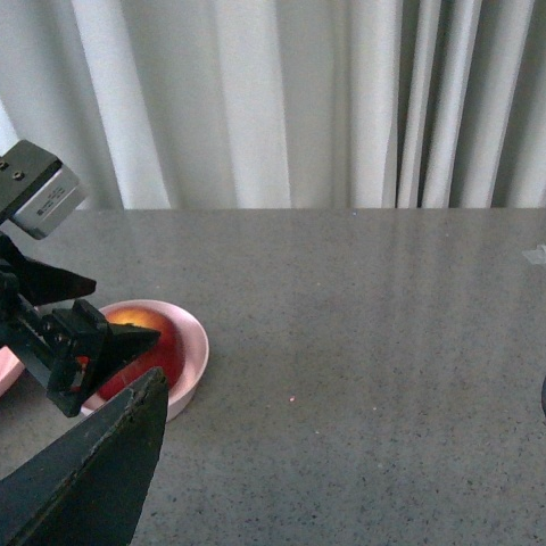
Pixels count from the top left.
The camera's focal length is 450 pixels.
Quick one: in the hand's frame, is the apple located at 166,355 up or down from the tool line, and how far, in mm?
You'd move 177 mm down.
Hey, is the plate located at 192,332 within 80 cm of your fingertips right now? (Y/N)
Y
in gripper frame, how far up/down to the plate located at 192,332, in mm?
Move 178 mm down.
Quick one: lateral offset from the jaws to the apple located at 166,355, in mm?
136 mm to the left, approximately.
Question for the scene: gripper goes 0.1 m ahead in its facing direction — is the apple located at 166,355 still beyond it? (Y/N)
Y
